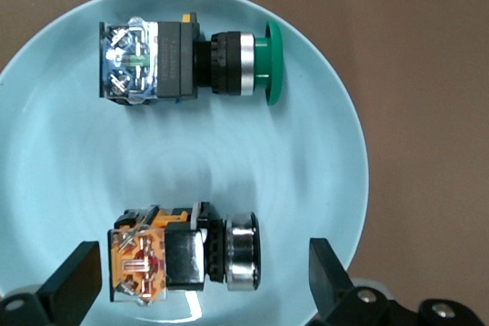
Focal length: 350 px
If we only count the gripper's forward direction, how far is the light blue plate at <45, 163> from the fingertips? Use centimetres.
1.3 cm
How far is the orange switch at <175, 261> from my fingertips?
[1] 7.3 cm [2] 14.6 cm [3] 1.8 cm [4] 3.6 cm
3
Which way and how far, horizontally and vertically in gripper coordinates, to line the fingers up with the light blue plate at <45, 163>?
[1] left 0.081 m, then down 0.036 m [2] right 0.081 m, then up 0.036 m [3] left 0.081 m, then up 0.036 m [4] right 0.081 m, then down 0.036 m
3
